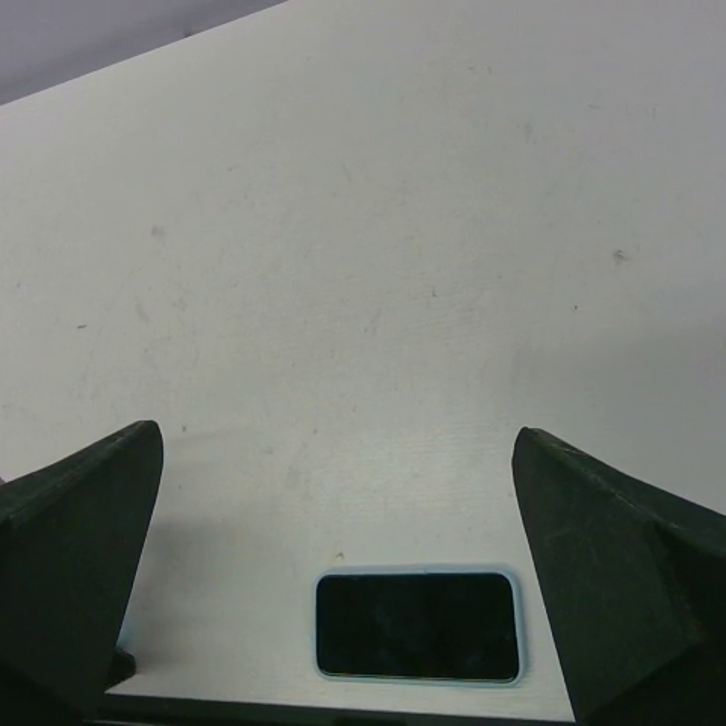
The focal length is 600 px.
(1) teleop check: sideways distance from claw to the phone at (424, 626)?
Solution: Right 2.2 inches
(2) how far till the fingertips are even with the phone at (424, 626)
Solution: 1.8 inches
